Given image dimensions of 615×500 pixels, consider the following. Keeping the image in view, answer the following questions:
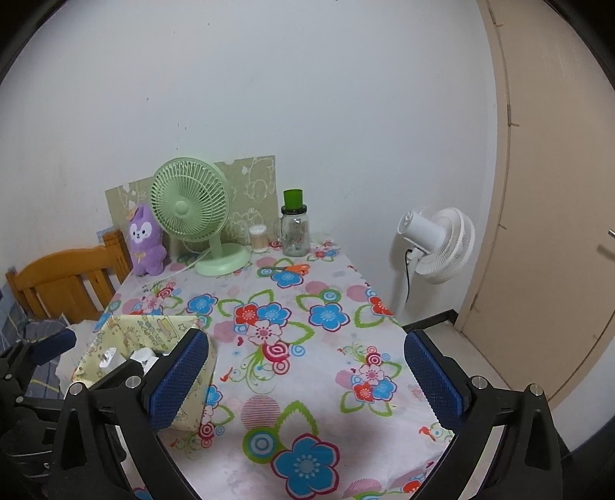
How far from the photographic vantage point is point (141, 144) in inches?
20.91

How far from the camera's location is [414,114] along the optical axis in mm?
667

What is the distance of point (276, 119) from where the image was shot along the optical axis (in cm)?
60.8

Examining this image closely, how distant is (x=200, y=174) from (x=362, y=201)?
55.2 cm

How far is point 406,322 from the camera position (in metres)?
1.208

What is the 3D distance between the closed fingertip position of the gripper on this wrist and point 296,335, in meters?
0.305

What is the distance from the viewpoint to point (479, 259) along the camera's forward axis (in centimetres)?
103.3

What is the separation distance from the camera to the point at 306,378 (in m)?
0.335

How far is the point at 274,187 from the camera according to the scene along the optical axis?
71.2 cm

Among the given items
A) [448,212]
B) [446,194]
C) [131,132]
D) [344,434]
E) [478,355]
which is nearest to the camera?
[344,434]

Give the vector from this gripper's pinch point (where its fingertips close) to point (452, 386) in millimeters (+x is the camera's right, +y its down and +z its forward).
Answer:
(51, 7, -66)

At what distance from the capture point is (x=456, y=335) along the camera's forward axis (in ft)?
3.993

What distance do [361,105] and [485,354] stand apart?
1.423 m

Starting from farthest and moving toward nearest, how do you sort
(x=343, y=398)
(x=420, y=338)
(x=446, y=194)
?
1. (x=446, y=194)
2. (x=343, y=398)
3. (x=420, y=338)

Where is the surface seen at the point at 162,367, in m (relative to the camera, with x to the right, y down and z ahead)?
(-0.056, 0.041, 0.074)

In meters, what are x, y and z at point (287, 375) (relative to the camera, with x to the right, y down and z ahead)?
(-0.028, 0.176, 0.342)

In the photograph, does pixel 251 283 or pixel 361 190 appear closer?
pixel 251 283

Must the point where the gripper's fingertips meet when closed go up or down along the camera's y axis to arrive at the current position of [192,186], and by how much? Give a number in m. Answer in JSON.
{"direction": "up", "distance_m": 0.204}

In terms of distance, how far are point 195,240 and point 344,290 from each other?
0.385 meters

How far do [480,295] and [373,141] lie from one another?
1.023 meters

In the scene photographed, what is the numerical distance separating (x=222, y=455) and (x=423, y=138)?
3.400ft

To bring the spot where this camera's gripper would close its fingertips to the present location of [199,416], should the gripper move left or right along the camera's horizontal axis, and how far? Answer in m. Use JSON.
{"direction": "left", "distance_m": 0.151}

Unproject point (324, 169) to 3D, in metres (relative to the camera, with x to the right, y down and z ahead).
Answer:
(0.062, -0.301, 0.718)

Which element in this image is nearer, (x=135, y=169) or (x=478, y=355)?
(x=135, y=169)

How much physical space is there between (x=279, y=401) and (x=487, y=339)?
131.9 centimetres

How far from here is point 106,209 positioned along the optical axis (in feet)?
1.907
